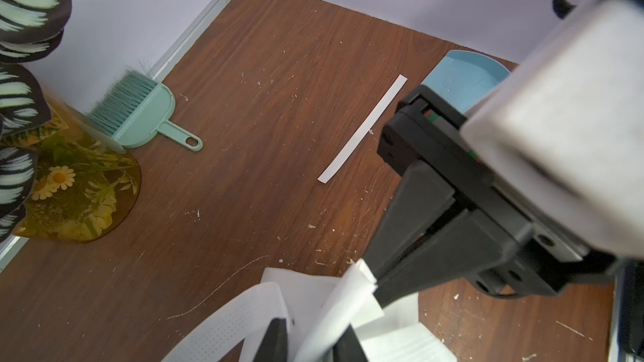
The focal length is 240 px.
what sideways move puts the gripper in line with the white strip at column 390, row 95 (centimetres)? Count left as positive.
-13.3
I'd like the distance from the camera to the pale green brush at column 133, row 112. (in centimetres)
39.0
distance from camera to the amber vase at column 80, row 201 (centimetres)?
28.0
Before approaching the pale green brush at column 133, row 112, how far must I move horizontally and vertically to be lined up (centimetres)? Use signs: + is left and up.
(+28.1, +0.9)
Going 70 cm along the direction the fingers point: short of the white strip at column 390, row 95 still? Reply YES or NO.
NO.
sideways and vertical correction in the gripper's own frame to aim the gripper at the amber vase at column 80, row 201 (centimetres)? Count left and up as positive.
(+26.4, -5.4)
